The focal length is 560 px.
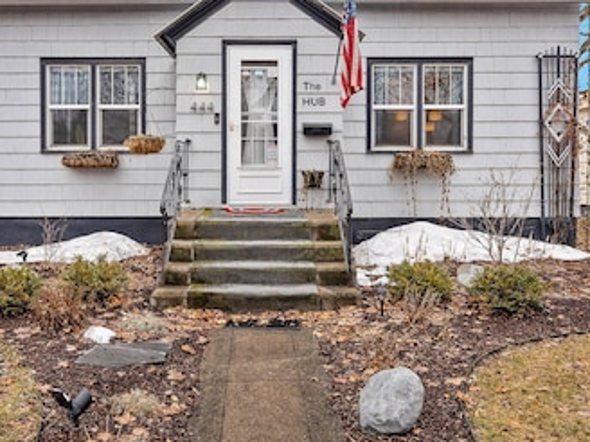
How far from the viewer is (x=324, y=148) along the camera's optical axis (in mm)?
8513

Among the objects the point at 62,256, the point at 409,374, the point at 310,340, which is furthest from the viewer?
the point at 62,256

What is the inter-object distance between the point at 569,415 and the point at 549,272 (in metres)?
4.30

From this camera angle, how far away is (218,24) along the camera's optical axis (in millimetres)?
8051

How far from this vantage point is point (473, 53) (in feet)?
30.7

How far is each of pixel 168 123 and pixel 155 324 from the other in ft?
15.9

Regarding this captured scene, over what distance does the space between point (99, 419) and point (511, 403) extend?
2693mm

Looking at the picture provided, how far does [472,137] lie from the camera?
31.3ft

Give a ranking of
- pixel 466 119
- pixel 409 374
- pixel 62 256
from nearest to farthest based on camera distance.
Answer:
pixel 409 374 < pixel 62 256 < pixel 466 119

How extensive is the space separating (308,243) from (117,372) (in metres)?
2.83

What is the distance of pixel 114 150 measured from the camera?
926 cm

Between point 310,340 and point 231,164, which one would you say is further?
point 231,164

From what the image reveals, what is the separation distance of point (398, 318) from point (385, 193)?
13.9 ft

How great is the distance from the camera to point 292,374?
14.4 feet

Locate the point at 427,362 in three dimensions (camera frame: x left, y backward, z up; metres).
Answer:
(-1.02, -4.54, -1.09)

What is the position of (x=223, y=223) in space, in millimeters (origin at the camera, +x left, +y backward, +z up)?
(866, -6742, -21)

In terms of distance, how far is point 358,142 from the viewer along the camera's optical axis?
9.40m

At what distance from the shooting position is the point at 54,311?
5183 mm

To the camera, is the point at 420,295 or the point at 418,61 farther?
the point at 418,61

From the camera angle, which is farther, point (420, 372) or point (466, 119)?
point (466, 119)

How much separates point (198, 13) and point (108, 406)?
6000 mm

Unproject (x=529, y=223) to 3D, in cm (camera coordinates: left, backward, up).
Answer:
(-395, -978, -2)

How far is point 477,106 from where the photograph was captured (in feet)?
31.1
